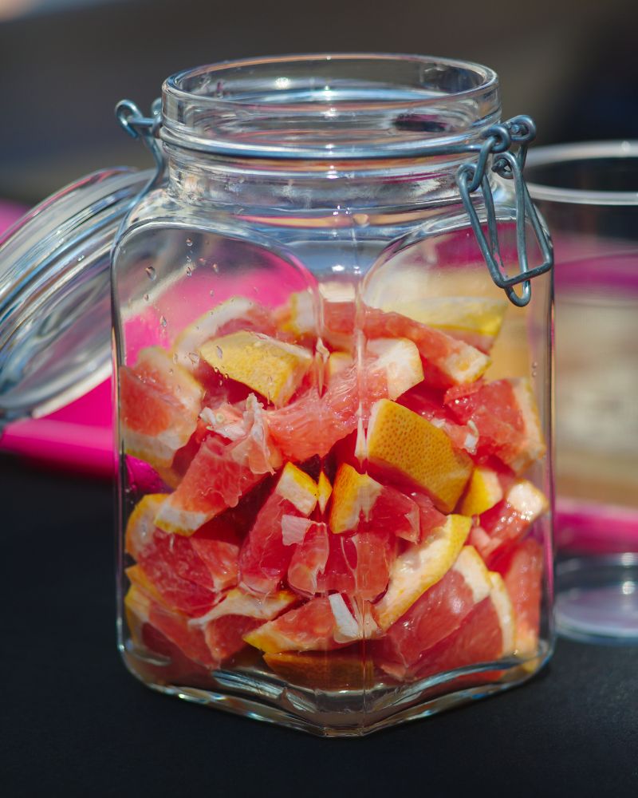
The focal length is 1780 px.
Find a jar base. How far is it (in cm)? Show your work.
Location: (338, 702)
Edge pixels: (143, 683), (549, 657)
Size in the image = √((549 - 143)² + (683 - 657)²) = 407 px
Physical size ≈ 12.3 cm
Depth = focal length · physical size / size in the image = 1780 · 12.3 / 407 = 53.8 cm
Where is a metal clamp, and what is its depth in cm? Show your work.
Location: (523, 206)
Edge pixels: (496, 124), (518, 306)
Size in the image = √((518 - 496)² + (306 - 124)²) = 183 px
Physical size ≈ 5.3 cm
Depth = focal length · physical size / size in the image = 1780 · 5.3 / 183 = 51.6 cm
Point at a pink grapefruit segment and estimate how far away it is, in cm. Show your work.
Location: (269, 531)
Edge pixels: (250, 590), (301, 471)
Size in the image = √((301 - 250)² + (590 - 471)²) = 129 px
Physical size ≈ 3.8 cm
Depth = focal length · physical size / size in the image = 1780 · 3.8 / 129 = 52.4 cm
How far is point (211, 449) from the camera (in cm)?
52.1
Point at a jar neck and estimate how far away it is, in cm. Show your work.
Location: (326, 130)
Edge pixels: (163, 140), (498, 118)
Size in the image = √((498 - 163)² + (140 - 118)²) = 336 px
Physical size ≈ 10.0 cm
Depth = focal length · physical size / size in the image = 1780 · 10.0 / 336 = 53.0 cm
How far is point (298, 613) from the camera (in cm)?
51.9
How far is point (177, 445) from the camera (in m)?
0.532
